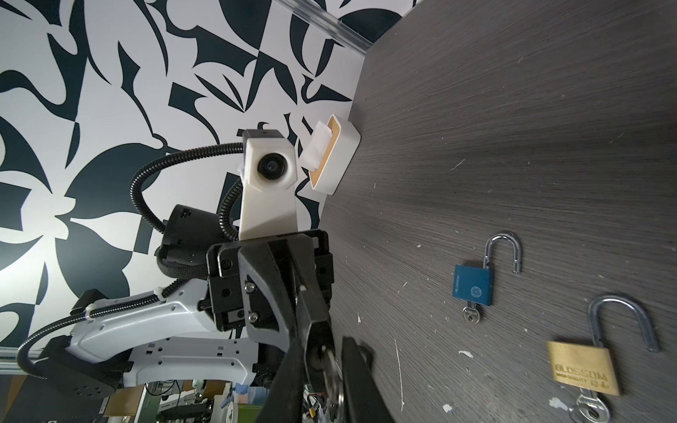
How much more depth does pixel (101, 350) have than pixel (323, 253)? Roughly is fine. Answer: Depth difference is 9 cm.
How much more depth does pixel (401, 275) have than the silver key at (332, 369)? Roughly is fine. Answer: Depth difference is 28 cm.
How much more depth does pixel (158, 19) have than pixel (499, 390)? Roughly is fine. Answer: Depth difference is 35 cm.
Checking: how far is pixel (132, 115) from my camera right now? Roughly is fine. Answer: Around 58 cm.
So how far away from us is pixel (285, 113) in this picture? Roughly is fine. Answer: The depth is 71 cm.
Work out how far pixel (323, 253) is from the silver key at (332, 369). Roughly is fine. Answer: Close to 13 cm.
